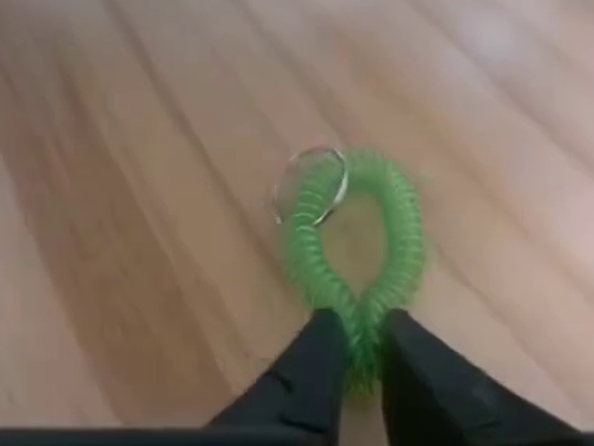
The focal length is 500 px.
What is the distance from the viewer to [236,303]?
0.397 ft

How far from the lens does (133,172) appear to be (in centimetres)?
14.3

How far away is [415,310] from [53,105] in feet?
0.406

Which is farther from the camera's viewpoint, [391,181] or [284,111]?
[284,111]

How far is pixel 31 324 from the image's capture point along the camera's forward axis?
0.390 ft

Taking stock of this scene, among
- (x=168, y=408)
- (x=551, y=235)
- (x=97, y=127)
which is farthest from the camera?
(x=97, y=127)

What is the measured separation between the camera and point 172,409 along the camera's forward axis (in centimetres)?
10.8

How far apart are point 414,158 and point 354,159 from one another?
1.8 centimetres

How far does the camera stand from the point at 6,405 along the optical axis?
0.109 meters

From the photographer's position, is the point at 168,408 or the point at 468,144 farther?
the point at 468,144

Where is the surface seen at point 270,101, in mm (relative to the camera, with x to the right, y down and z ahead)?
(-8, -38, 157)

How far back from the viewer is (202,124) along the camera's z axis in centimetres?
15.2

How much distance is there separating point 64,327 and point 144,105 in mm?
72

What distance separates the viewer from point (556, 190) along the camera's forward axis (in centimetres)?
13.7

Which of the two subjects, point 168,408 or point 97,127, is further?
point 97,127

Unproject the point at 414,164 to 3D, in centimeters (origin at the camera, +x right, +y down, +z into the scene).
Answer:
(3.4, -1.7, 14.3)

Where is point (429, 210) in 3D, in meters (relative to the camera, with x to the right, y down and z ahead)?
(0.036, -0.003, 0.135)

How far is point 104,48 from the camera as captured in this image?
0.171 metres

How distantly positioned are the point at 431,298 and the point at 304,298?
0.101 feet

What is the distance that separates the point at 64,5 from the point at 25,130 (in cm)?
6.0

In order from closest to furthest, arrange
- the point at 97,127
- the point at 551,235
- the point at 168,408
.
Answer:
the point at 168,408, the point at 551,235, the point at 97,127

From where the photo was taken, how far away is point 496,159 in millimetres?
143

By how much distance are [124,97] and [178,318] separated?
0.253 feet
